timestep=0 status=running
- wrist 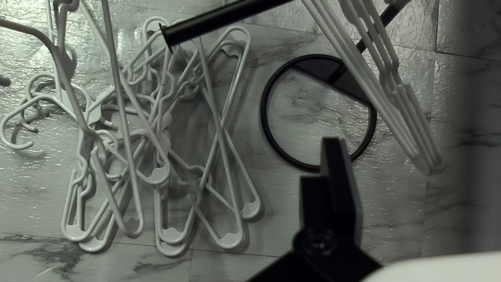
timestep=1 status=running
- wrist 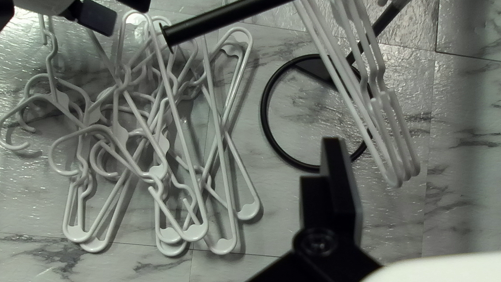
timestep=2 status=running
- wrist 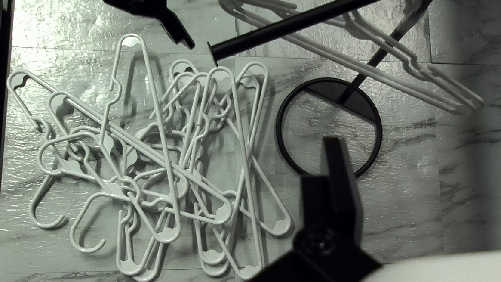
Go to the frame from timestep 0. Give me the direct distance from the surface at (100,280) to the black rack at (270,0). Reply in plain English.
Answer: Roughly 44.2 cm in a straight line.
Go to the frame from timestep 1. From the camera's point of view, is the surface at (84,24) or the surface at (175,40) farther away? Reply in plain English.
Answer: The surface at (84,24), by depth.
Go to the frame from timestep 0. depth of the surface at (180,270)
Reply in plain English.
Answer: 58.3 cm, roughly.
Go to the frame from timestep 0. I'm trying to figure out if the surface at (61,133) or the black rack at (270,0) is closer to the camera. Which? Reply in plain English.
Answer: The black rack at (270,0) is nearer the lens.
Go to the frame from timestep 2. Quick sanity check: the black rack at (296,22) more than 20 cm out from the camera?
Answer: yes
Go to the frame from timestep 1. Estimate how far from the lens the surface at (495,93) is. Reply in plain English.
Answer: I'd say 64.6 cm.
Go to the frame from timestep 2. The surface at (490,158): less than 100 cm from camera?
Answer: yes
